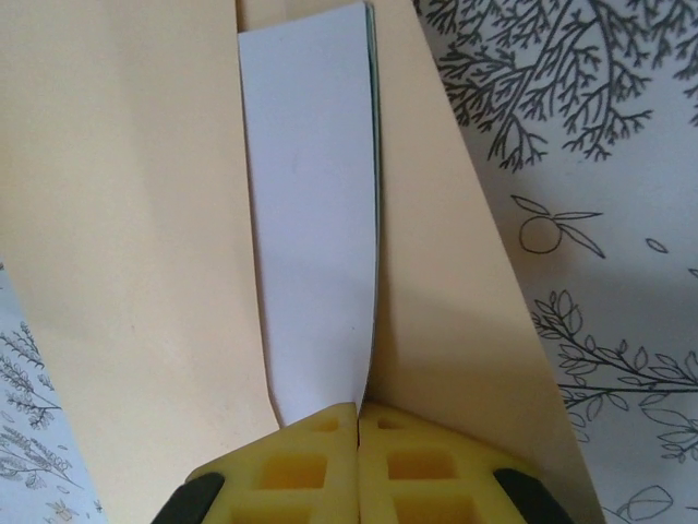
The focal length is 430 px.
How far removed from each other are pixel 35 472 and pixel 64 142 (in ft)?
0.492

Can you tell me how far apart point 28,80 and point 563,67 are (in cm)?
11.8

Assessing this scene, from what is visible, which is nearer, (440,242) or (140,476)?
(440,242)

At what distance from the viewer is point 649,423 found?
0.251 feet

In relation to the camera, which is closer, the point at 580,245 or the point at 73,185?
the point at 580,245

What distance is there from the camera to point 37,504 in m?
0.187

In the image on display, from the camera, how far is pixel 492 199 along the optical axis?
0.073 m

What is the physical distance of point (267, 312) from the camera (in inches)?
3.88

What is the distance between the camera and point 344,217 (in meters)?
0.082

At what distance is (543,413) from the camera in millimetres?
80

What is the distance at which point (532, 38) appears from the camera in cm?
6.3

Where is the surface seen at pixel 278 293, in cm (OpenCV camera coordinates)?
(-1.6, 0.7, 9.5)

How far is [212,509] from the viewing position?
5.6cm

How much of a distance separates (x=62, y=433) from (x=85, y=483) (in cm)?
2.3

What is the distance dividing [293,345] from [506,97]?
67mm

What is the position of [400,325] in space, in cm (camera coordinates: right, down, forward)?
(1.0, 1.3, 8.5)

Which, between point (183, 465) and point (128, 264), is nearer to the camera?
point (128, 264)
